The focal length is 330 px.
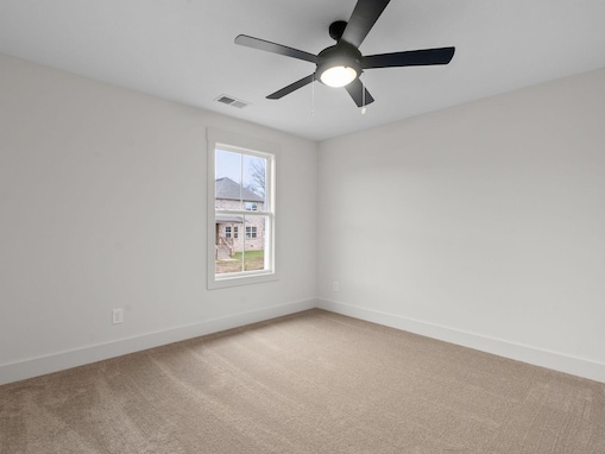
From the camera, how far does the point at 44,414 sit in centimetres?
201

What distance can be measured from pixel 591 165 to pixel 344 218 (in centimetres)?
255

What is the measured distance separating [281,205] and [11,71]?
2.95 m

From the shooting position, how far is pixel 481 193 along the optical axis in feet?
11.0

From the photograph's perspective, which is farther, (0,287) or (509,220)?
(509,220)

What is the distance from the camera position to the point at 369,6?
1.54 metres

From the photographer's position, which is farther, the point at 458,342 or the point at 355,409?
the point at 458,342

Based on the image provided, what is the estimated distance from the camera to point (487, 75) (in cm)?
281

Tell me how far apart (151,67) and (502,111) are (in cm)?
321

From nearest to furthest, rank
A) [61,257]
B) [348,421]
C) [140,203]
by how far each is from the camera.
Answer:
[348,421], [61,257], [140,203]

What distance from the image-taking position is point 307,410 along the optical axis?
2184mm

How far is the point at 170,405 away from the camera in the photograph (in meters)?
2.17

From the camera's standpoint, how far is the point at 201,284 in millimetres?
3534

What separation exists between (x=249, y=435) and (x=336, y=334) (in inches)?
76.0

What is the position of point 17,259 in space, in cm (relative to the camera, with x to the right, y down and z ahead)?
(-218, 25, 239)

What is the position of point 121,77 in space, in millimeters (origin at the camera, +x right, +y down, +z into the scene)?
(-1581, -1303, 2745)

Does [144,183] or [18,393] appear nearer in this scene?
[18,393]

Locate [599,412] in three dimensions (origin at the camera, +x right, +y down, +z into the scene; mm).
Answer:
(1947, 1221, 2276)

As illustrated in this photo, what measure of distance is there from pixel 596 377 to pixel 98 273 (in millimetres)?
4212

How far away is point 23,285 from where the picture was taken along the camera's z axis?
2.42 meters

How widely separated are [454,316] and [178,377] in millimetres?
2766

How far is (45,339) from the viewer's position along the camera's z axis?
2.53 m

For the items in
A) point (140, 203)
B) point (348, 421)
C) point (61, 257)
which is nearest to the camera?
point (348, 421)
